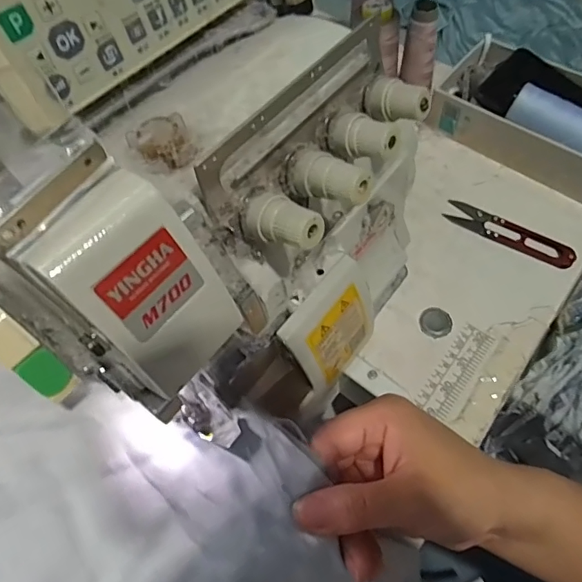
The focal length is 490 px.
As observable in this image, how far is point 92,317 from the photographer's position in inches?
6.88

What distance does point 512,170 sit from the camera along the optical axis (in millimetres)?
473

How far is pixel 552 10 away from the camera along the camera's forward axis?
1.86 meters

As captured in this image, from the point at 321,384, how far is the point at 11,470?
6.91 inches

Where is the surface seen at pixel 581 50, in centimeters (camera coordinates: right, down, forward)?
(104.7, -86.6, 165.1)

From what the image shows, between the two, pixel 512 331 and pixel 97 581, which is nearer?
pixel 97 581

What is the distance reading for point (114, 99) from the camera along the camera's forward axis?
0.819 feet

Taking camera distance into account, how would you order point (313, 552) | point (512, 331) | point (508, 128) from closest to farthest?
point (313, 552) < point (512, 331) < point (508, 128)

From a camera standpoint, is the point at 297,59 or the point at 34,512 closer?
the point at 34,512

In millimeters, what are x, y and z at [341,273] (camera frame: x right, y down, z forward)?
(33, -12, 315)

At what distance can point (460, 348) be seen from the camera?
0.40 meters

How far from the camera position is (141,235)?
0.18 m

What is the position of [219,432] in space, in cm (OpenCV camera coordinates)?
(-3.6, 7.3, 26.7)

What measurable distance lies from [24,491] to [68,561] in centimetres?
3.5

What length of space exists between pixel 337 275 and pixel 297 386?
7.5 cm

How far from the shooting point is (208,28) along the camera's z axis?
27.2cm

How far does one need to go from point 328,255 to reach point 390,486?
0.454 feet

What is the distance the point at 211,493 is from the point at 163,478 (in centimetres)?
2.5

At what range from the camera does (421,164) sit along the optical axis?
48.3 cm

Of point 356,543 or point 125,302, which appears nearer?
point 125,302

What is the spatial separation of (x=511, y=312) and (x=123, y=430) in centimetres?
31.2

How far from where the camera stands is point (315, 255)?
1.020 ft

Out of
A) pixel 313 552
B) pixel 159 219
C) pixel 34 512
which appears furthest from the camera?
pixel 313 552
